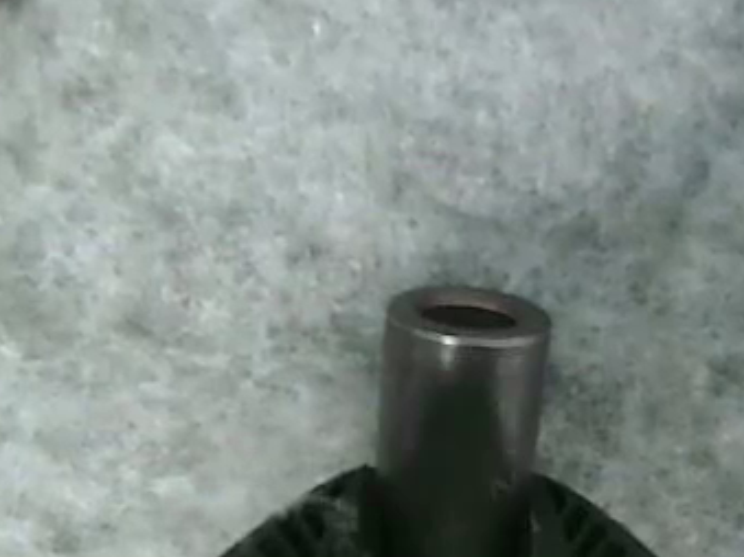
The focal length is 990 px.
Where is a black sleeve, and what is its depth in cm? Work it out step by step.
Pixel: (466, 441)
Endpoints: (379, 444), (534, 460)
Apparent size = √((534 − 379)² + (460 − 444)²) = 156 px
Actual size ≈ 1.8 cm
Depth = focal length × actual size ÷ apparent size = 990 × 1.8 ÷ 156 = 11.4 cm
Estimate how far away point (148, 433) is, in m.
0.12
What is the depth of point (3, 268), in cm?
12.1
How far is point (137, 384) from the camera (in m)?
0.12
